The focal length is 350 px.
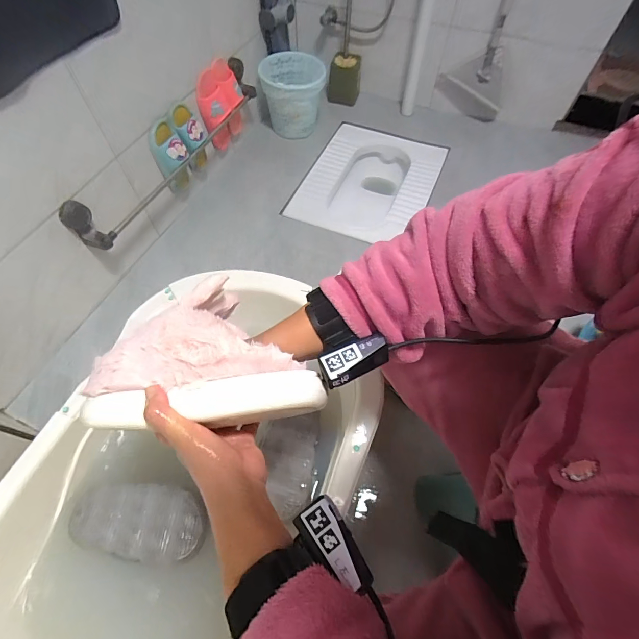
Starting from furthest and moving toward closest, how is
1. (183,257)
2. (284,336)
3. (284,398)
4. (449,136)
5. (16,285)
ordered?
1. (449,136)
2. (183,257)
3. (16,285)
4. (284,336)
5. (284,398)

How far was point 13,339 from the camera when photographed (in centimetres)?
78.5

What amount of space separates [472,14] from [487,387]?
52.83 inches

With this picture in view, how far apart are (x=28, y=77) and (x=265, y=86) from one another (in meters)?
0.767

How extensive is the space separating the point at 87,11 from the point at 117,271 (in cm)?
54.8

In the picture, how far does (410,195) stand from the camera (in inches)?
48.08

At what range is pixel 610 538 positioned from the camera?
179 mm

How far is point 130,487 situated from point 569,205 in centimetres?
71.0

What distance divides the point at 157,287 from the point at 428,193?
0.940m

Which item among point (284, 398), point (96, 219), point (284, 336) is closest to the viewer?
point (284, 398)

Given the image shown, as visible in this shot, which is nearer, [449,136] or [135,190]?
[135,190]

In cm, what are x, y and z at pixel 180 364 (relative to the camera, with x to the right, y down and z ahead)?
(-12.9, 4.1, 32.9)

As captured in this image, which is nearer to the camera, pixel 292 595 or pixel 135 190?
pixel 292 595

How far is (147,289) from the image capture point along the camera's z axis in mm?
930

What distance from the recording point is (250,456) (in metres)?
0.334

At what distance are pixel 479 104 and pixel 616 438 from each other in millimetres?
1523

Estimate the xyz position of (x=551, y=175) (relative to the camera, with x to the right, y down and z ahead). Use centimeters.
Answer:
(16.8, -10.4, 25.5)

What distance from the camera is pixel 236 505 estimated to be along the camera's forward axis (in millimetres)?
284

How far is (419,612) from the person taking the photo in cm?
34.4

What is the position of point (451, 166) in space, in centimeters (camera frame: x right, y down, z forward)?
(49.9, -57.7, 133.3)

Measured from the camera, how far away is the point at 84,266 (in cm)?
87.9

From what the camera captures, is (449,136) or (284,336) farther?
(449,136)

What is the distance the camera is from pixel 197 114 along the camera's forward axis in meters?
1.016
